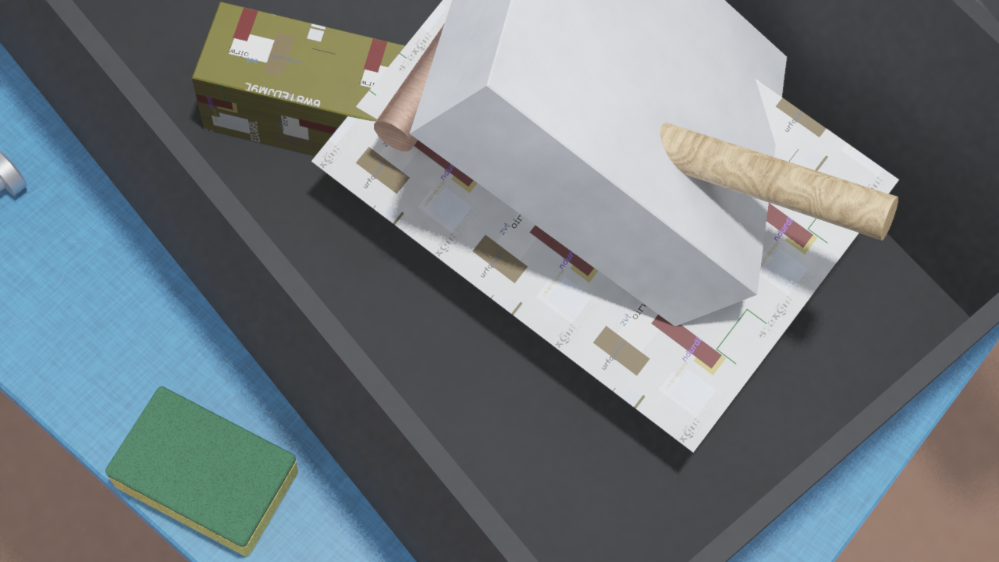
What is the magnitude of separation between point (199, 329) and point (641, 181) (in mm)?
311

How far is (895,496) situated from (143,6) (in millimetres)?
1145

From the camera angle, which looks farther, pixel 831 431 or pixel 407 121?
pixel 831 431

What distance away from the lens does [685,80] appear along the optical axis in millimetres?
819

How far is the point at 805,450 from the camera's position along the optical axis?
0.89 meters

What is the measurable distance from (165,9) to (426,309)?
0.29 meters

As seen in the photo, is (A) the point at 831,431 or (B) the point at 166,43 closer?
(A) the point at 831,431

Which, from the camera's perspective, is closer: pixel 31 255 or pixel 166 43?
pixel 31 255

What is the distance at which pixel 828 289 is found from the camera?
36.73 inches

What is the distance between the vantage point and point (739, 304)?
0.84 metres

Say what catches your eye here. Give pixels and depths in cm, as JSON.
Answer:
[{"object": "sponge", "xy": [203, 471], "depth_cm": 82.1}]

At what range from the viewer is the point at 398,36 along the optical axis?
0.98 m

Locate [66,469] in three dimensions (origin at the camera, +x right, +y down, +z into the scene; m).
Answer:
(-0.513, 0.224, 1.654)

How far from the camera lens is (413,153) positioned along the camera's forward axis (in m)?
0.87

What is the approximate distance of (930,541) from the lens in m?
1.70

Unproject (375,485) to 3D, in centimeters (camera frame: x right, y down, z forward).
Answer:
(-7.1, 11.6, 79.6)

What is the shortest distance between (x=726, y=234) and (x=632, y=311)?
0.08 m

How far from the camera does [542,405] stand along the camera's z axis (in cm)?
88.5
